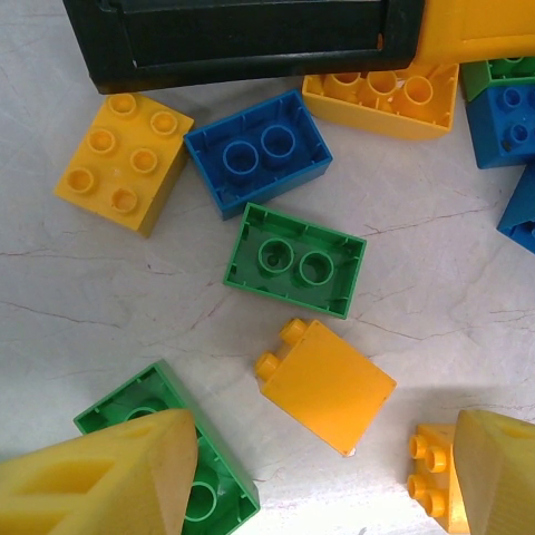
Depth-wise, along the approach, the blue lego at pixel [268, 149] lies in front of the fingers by 11.1 cm.
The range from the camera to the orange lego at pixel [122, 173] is 15.8 cm.
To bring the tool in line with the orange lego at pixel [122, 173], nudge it left.
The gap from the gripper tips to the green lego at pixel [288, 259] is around 8.7 cm.
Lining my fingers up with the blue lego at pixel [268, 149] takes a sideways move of 2.2 cm left.
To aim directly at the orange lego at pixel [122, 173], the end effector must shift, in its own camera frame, up.
